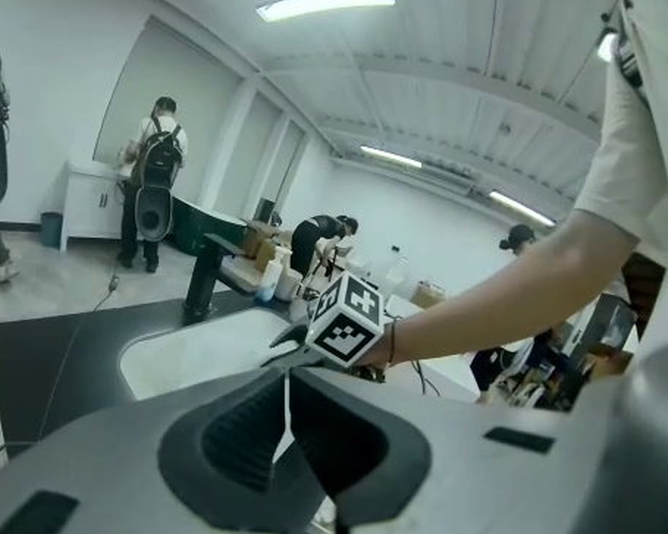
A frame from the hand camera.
<question>Along the viewing direction, how far away is the sink near 193,349?
Options: 0.72 meters | 0.36 meters</question>
<answer>0.36 meters</answer>
<question>how far away is the spot at 193,217 from the camera in this shot
Options: 1.37 meters | 0.49 meters | 0.82 meters | 2.28 meters</question>
<answer>2.28 meters</answer>
<question>The spot at 469,148 or the spot at 285,151, which one's closer?
Options: the spot at 285,151 | the spot at 469,148</question>
<answer>the spot at 469,148</answer>
